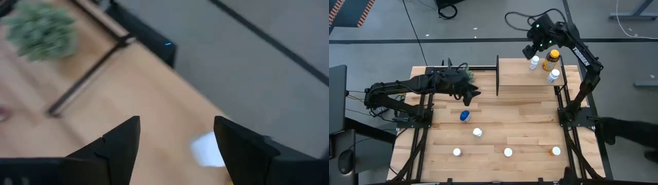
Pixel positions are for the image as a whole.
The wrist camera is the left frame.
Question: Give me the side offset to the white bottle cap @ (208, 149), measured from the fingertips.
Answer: right 2.6 in

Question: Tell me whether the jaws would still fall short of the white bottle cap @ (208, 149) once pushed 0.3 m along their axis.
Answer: no

